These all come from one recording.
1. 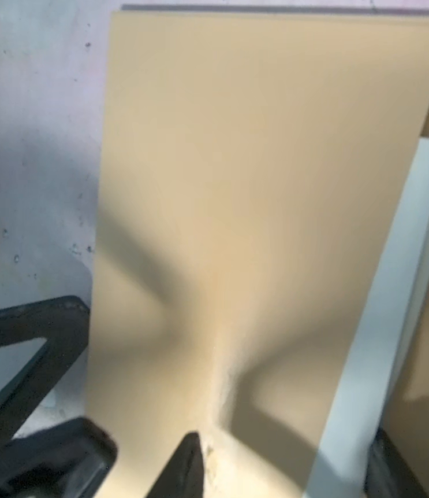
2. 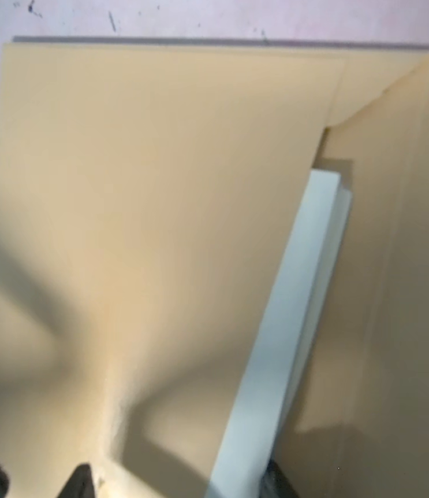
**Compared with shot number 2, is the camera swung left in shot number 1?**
yes

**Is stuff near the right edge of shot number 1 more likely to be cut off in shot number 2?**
no

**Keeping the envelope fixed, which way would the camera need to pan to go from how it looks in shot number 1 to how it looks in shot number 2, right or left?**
right

